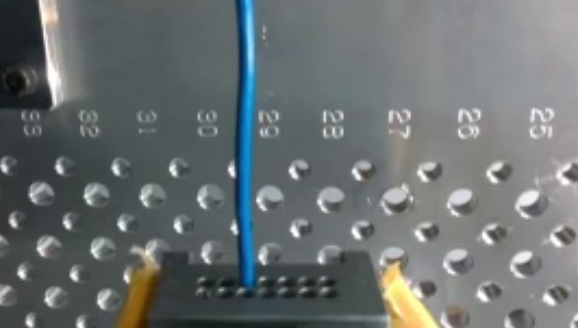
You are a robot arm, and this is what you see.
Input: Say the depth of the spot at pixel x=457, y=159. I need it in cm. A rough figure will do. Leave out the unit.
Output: 20
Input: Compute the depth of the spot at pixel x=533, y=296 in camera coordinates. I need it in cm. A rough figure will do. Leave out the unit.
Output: 21
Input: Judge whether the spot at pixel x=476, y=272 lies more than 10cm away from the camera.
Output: Yep.
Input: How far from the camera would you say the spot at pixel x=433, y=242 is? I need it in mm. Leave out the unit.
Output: 211
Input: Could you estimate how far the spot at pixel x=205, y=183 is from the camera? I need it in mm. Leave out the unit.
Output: 215
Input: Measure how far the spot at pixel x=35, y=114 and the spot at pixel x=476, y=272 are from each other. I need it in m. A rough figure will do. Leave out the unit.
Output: 0.15
